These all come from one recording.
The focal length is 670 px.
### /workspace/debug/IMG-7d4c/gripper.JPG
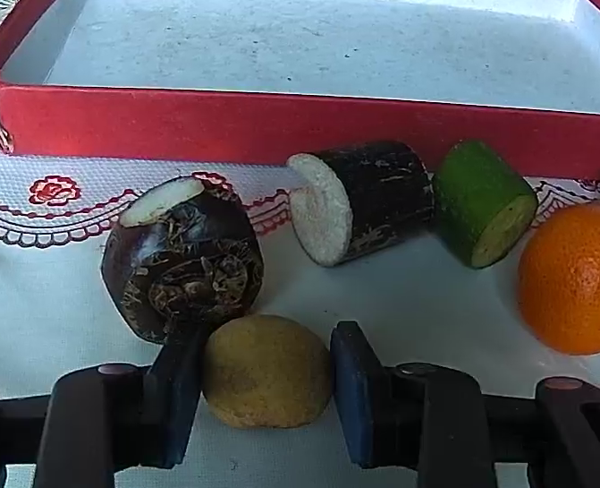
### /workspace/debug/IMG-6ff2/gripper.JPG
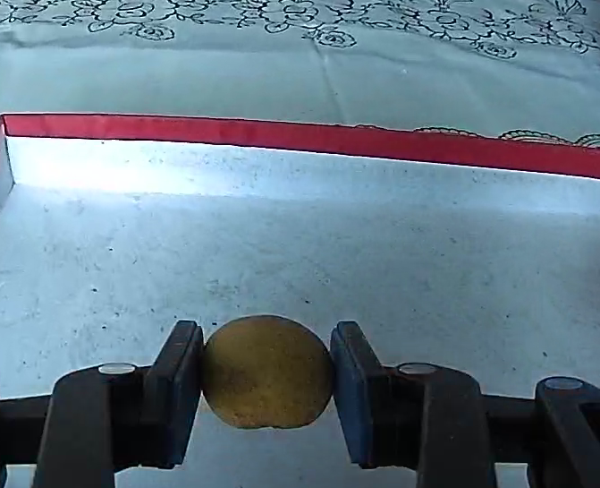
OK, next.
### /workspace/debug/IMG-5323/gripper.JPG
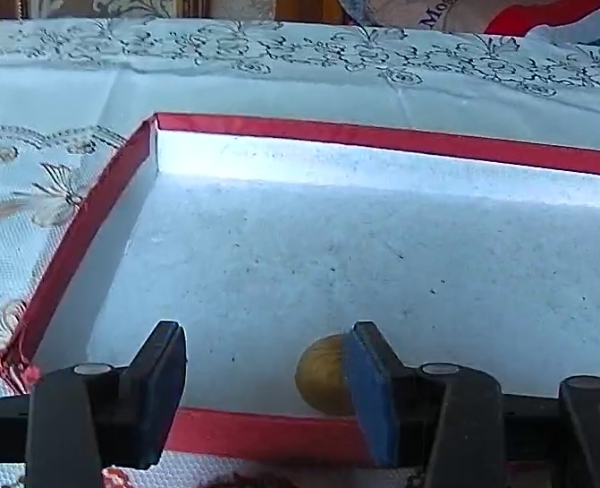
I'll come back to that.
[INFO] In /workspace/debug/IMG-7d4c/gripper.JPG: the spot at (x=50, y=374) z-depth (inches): 6.3
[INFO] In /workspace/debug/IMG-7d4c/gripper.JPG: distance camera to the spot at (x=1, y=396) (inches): 6.1
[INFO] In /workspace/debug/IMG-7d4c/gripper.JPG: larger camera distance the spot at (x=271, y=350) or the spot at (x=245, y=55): spot at (x=245, y=55)
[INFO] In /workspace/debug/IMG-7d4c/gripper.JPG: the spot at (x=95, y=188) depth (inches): 8.8
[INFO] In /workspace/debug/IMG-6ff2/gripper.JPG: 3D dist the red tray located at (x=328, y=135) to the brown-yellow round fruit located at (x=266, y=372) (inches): 6.1
